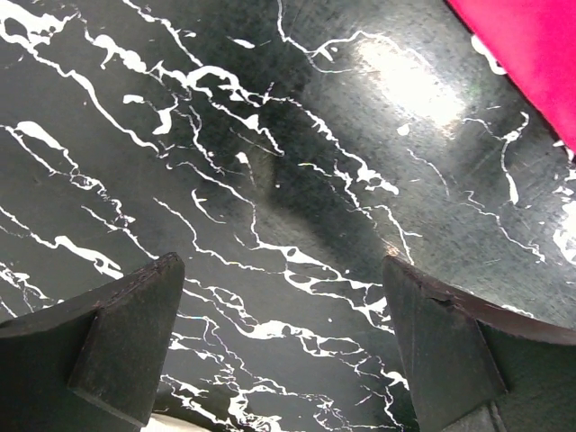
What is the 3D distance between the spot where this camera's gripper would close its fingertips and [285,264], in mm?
77

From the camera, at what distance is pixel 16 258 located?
0.24m

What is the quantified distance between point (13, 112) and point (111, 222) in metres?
0.08

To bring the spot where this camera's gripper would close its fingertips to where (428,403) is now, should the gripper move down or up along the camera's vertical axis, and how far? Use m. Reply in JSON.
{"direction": "down", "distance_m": 0.035}

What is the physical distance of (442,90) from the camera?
0.595 ft

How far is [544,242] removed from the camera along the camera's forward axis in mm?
208

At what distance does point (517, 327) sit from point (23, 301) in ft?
0.99

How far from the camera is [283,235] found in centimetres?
21.8

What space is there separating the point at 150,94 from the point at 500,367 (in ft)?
0.65

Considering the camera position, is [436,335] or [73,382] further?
[436,335]

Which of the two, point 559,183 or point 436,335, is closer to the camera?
point 436,335

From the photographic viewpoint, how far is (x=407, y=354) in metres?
0.12

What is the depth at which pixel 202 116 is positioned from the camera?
0.20m

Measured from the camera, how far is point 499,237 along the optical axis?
20.9cm

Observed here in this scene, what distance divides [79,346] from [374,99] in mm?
169

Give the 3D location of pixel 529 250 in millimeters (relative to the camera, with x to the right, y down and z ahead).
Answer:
(146, 19, 211)

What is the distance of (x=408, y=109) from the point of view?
7.33 inches

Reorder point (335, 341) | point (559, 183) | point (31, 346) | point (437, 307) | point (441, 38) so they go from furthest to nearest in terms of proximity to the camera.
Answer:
point (335, 341) > point (559, 183) > point (441, 38) > point (437, 307) > point (31, 346)

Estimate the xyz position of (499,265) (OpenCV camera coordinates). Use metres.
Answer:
(0.130, 0.028, 0.216)

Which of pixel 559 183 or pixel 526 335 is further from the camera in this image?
pixel 559 183

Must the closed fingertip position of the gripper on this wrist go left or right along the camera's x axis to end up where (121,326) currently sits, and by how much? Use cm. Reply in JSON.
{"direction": "left", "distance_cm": 4.3}

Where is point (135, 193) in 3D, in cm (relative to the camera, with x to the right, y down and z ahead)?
(-9.4, -1.6, 21.5)

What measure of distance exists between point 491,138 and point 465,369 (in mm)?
149

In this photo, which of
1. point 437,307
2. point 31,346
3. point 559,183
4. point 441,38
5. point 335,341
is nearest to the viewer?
point 31,346

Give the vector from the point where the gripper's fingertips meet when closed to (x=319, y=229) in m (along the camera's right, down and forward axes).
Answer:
(0.021, -0.013, 0.066)

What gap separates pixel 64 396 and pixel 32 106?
7.61 inches

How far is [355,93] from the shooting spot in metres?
0.18
